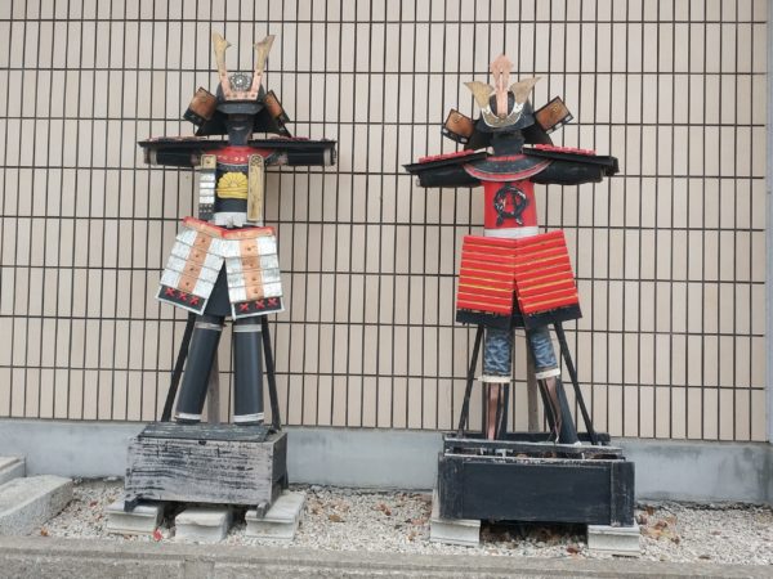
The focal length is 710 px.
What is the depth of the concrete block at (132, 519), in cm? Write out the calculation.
Edge pixels: (106, 512), (162, 519)
Physical span ≈ 22.9 cm
Span in the image = sqrt((162 - 106)^2 + (519 - 512)^2) = 56 px
Depth = focal length * physical span / span in the image = 710 * 22.9 / 56 = 290.3 cm
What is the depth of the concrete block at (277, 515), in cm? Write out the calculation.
Edge pixels: (245, 515), (301, 515)
Physical span ≈ 22.9 cm
Span in the image = 301 - 245 = 56 px
Depth = focal length * physical span / span in the image = 710 * 22.9 / 56 = 290.3 cm
